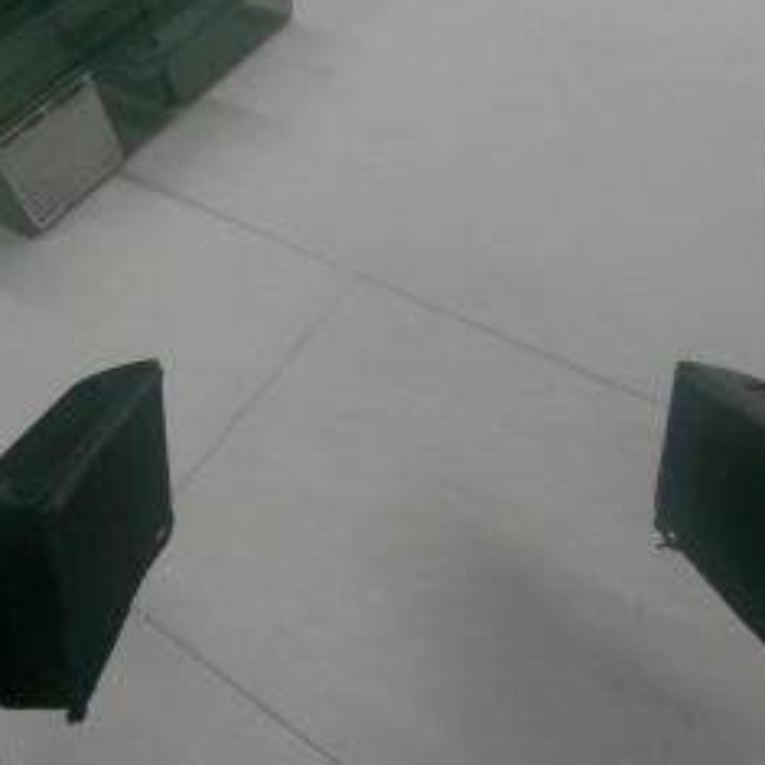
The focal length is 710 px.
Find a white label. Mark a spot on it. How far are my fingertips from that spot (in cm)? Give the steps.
Where the fingertips would meet: pixel (403, 415), depth ≈ 11.2 cm
White label: pixel (56, 154), depth ≈ 18.9 cm
Forward = object depth − fingertip depth = 18.9 − 11.2 = 7.7 cm
Right of the fingertips ≈ -8.7 cm
Down from the fingertips ≈ -6.5 cm
Distance = √(forward² + right² + down²) = √(7.7² + (-8.7)² + (-6.5)²) = 13.3 cm
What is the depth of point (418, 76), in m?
0.23
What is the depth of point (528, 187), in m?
0.19
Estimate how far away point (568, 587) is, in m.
0.13
